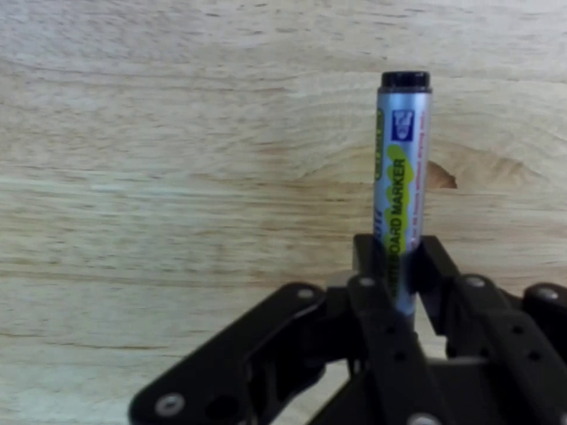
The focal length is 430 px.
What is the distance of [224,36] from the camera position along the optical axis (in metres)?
0.19

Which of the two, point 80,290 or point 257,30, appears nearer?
point 257,30

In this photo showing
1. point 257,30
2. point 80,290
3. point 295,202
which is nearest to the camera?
point 257,30

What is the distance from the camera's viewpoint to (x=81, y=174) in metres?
0.22

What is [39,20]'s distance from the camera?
0.20 m

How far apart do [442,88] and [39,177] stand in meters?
0.20

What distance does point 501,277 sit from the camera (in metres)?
0.21

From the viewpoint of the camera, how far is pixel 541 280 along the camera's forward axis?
21.1 centimetres

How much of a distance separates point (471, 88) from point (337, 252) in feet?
0.33

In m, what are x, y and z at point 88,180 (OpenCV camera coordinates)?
(-0.094, -0.015, 0.219)

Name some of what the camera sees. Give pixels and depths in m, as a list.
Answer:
- marker (402, 154): 0.142 m

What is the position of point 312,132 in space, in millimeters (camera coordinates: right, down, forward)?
(14, -37, 202)

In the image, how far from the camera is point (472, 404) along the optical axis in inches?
3.20

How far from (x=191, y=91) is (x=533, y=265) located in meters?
0.19

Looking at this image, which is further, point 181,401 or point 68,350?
point 68,350

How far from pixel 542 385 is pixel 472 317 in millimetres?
30

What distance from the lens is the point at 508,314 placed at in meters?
0.10

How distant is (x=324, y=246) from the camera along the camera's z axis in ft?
0.71
